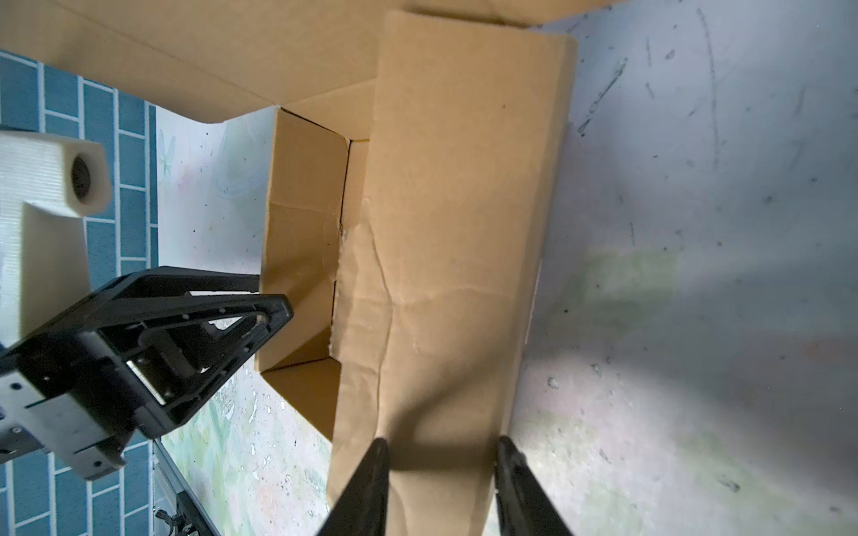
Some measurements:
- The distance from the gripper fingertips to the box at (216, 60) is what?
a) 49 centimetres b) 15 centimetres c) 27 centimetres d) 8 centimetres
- b
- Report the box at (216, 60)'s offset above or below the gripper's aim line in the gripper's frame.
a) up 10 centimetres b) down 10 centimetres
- a
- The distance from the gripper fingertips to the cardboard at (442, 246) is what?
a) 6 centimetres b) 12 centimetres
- a
